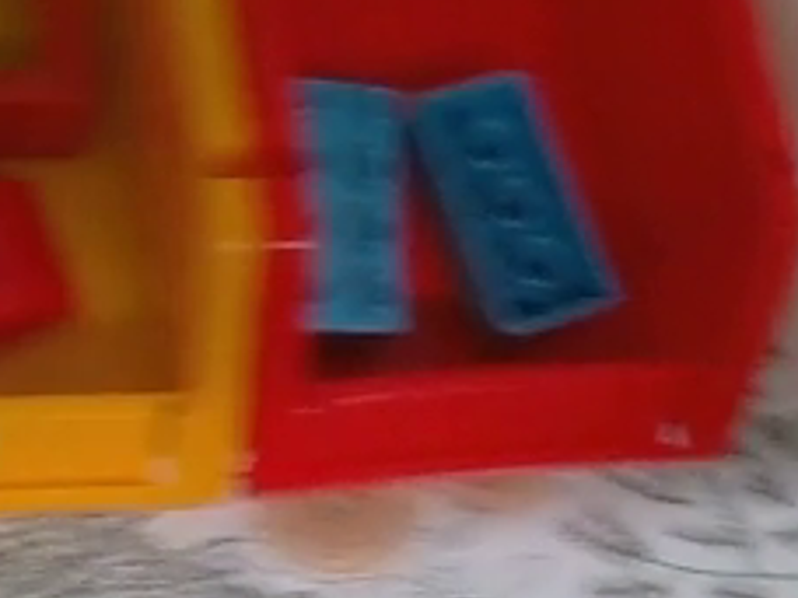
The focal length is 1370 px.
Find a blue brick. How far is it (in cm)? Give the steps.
Location: (526, 246)
Edges: (458, 86), (560, 324)
Apparent size = sqrt((560 - 458)^2 + (324 - 86)^2) = 259 px
True size ≈ 6.5 cm
Depth = focal length * true size / apparent size = 1370 * 6.5 / 259 = 34.4 cm
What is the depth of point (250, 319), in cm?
26.6
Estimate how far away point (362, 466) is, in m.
0.298
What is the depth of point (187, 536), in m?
0.318
